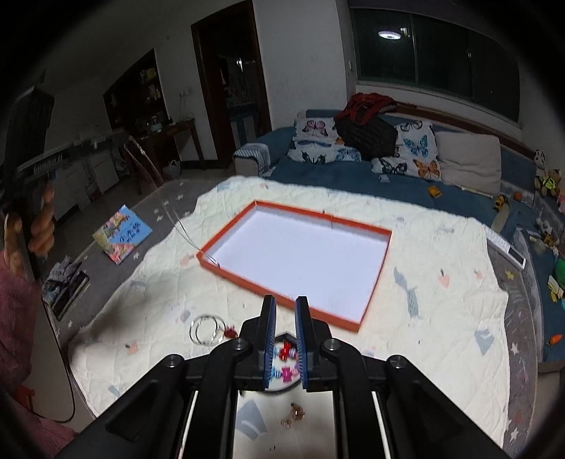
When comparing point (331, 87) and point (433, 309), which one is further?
point (331, 87)

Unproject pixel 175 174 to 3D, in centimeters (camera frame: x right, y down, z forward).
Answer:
(-151.4, -98.5, 268.5)

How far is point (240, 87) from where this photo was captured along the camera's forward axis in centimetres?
301.2

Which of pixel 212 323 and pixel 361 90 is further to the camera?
pixel 361 90

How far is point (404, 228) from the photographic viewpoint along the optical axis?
0.366m

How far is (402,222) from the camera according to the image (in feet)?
1.244

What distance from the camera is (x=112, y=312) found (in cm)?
29.6

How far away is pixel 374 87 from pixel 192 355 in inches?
96.22

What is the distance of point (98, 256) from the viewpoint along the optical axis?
1.481 ft

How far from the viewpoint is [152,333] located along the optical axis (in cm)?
26.8

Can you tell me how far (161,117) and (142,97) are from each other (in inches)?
30.08

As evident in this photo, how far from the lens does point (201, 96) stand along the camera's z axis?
2005mm

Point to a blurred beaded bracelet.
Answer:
(284, 352)

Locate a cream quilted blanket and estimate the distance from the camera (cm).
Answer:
(440, 318), 22.5 cm

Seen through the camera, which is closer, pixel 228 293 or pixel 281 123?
pixel 228 293

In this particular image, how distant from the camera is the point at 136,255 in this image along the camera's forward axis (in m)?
0.429

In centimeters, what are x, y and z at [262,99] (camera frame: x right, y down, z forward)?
(-20.2, -141.4, 178.8)

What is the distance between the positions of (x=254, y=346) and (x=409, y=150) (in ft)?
5.372

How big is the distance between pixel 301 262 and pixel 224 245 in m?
0.157
